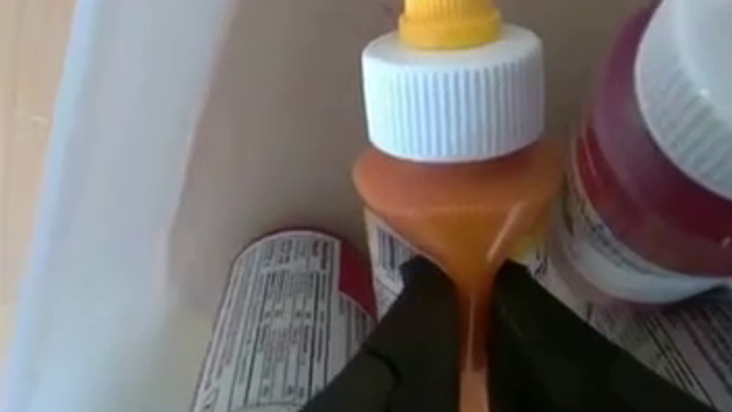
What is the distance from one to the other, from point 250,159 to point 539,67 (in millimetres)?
74

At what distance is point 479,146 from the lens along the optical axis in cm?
9.5

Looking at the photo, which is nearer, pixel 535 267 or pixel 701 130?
pixel 701 130

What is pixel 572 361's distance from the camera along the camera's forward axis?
2.80 inches

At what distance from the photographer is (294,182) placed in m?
0.15

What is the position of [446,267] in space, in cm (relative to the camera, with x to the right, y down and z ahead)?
(1.2, 0.9, 9.6)

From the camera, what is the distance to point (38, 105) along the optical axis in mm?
145

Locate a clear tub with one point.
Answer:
(132,80)

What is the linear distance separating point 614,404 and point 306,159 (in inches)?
3.95

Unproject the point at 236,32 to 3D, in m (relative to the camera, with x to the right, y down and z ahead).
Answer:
(-0.026, -0.036, 0.139)

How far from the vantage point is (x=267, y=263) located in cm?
14.5

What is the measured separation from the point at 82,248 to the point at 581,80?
0.12 meters

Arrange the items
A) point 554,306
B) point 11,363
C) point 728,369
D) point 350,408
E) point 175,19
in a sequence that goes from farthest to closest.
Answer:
point 11,363 → point 175,19 → point 728,369 → point 554,306 → point 350,408

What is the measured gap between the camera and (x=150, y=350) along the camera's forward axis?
0.566 feet

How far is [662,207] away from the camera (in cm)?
8.7

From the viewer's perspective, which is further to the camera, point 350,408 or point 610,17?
point 610,17

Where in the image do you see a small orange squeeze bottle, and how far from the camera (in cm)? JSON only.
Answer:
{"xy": [454, 100], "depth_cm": 9.3}

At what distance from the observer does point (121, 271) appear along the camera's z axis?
6.40 inches

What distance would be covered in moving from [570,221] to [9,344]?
0.453 ft
